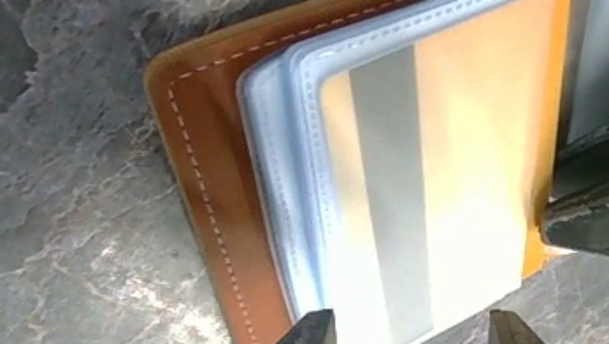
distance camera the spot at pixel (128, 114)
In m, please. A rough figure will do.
0.13 m.

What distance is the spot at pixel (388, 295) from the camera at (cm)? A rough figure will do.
It's about 17 cm away.

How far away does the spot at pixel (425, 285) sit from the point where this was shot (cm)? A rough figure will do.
Estimated at 17 cm.

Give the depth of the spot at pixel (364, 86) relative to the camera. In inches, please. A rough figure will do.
It's roughly 5 in from the lens.

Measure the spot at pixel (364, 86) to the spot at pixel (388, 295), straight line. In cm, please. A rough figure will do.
Close to 6 cm.

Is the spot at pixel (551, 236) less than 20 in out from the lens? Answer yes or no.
yes

